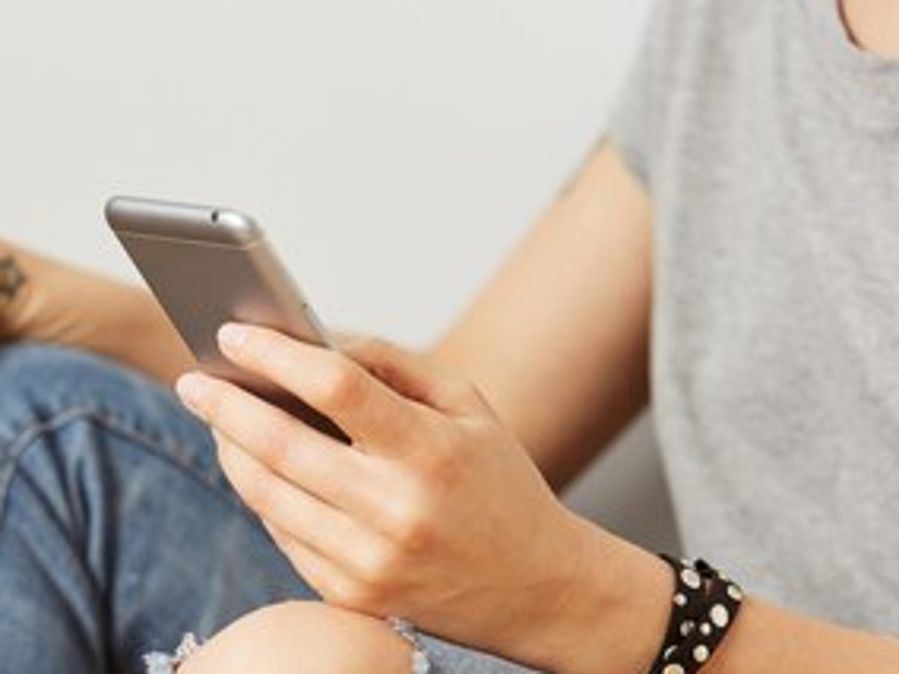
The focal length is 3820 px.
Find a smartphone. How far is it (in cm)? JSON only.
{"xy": [216, 286], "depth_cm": 134.8}
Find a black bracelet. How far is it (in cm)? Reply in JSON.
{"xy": [682, 637], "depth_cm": 138.8}
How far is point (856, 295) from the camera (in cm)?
162.7
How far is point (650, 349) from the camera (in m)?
1.78
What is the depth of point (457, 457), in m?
1.33
